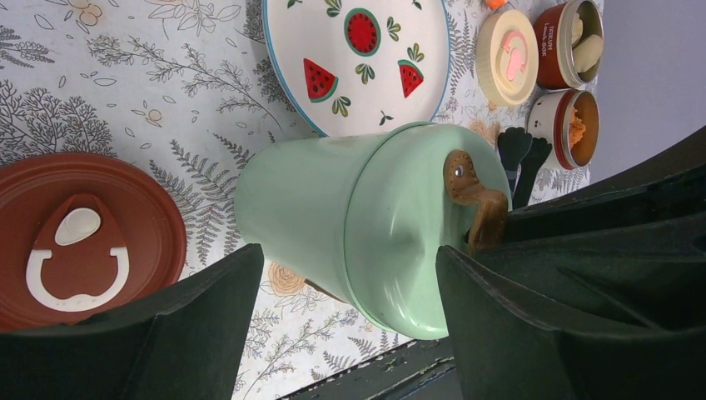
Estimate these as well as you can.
Lowering the maximum range of a depth filter until one of the brown strap at (466, 192) or the cream lid at (506, 47) is dropped, which goes first?
The cream lid.

Measuring the gap starting at the brown strap at (466, 192) and ending at the gripper, which direction would the ruler point, from the camera's view, left or right?
Left.

To pan the camera from the cream lid at (506, 47) toward the dark red lid at (52, 183), which way should it turn, right or left?
Left.

With 12 o'clock as straight ahead, which is closer to the direction of the brown strap at (466, 192) for a viewer in front of the camera looking back at it: 9 o'clock or 3 o'clock?
9 o'clock.

If you cut the photo in half but wanted to keep the dark red lid at (52, 183), which half would you keep, right or left?
Left.

Which would a tape measure from the camera show a bigger reading for, the cream lid at (506, 47) or the brown strap at (466, 192)?
The cream lid.

